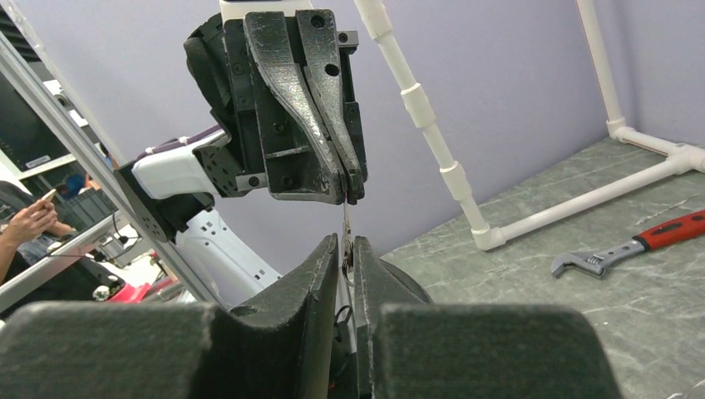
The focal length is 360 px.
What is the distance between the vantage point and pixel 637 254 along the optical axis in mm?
506

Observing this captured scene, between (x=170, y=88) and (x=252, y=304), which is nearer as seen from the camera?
(x=252, y=304)

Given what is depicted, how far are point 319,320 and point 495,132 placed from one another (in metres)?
0.803

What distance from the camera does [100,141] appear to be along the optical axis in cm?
75.2

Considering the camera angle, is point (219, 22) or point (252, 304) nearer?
point (252, 304)

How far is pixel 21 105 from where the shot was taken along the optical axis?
2.303 feet

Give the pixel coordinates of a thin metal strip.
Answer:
(345, 218)

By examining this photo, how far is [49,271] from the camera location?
78.1 cm

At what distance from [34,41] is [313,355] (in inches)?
36.63

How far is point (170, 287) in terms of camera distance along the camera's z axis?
1265 millimetres

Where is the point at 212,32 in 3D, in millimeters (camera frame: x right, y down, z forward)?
(-107, -121, 261)

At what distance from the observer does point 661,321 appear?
1.360 feet

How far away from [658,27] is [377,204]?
607 mm

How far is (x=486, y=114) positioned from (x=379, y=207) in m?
0.311

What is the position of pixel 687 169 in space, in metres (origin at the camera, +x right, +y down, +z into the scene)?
(0.544, -0.046, 0.590)

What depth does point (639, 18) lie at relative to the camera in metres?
0.652

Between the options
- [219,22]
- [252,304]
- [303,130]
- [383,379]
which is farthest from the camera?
[219,22]

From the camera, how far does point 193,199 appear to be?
527mm
